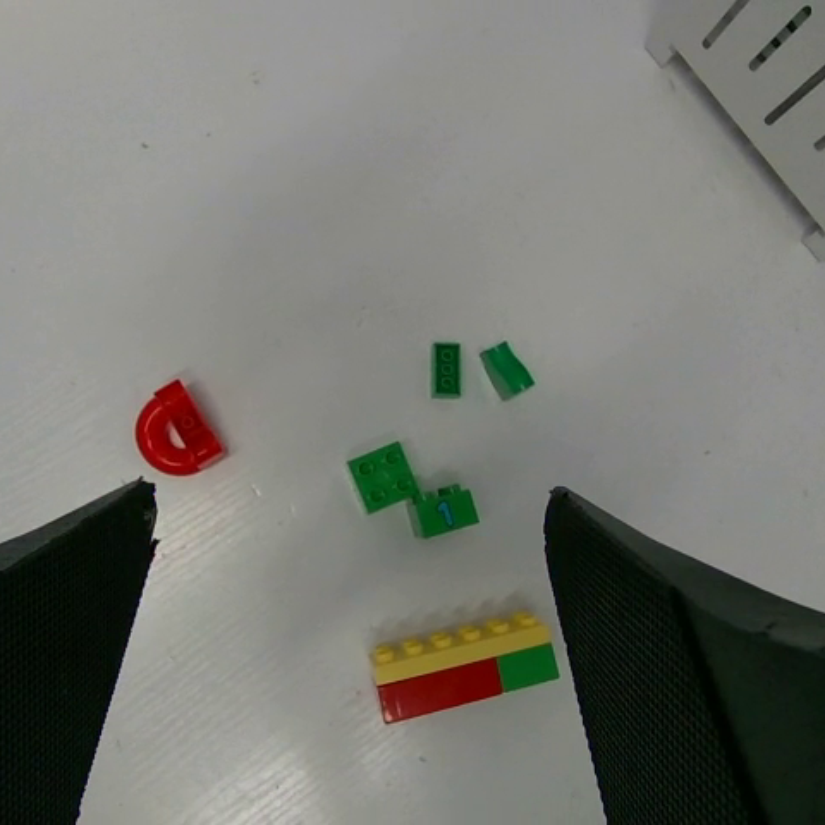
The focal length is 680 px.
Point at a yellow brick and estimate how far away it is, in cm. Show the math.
Pixel: (413, 657)
Endpoints: (374, 667), (544, 624)
Size in pixels = sqrt((544 - 374)**2 + (667 - 624)**2) = 175 px
Actual size ~ 9.3 cm
Depth = focal length * actual size / size in pixels = 680 * 9.3 / 175 = 36.1 cm
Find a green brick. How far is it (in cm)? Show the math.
Pixel: (523, 669)
Endpoints: (501, 675), (555, 660)
Size in pixels = sqrt((555 - 501)**2 + (675 - 660)**2) = 56 px
Actual size ~ 3.0 cm
Depth = focal length * actual size / size in pixels = 680 * 3.0 / 56 = 36.4 cm
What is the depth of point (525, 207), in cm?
42.7
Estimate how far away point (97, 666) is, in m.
0.119
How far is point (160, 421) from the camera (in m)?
0.369
